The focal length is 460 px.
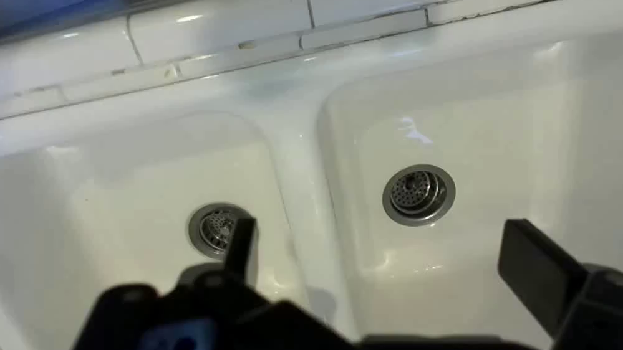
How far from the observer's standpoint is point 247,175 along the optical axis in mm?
692

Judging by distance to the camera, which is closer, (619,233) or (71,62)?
(71,62)

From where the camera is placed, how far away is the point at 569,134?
656 millimetres

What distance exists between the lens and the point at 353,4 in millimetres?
401

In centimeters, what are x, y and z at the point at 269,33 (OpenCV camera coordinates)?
(-3.8, -12.6, 40.9)

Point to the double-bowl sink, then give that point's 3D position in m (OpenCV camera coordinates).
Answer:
(282, 96), at (-0.029, -0.076, 0.443)

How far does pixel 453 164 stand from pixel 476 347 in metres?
0.634

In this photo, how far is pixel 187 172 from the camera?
68.3 centimetres

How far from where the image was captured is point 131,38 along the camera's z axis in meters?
0.400

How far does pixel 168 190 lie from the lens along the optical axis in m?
0.698

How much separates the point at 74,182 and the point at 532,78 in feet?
2.208

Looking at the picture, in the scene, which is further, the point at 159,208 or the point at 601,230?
the point at 159,208

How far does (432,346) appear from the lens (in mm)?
96

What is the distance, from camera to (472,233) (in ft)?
2.492

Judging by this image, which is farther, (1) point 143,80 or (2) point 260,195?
(2) point 260,195

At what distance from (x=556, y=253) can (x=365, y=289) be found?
0.650 meters

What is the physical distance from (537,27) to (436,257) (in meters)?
0.445

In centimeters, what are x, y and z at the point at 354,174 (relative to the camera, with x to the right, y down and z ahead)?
(6.5, 0.0, 69.8)
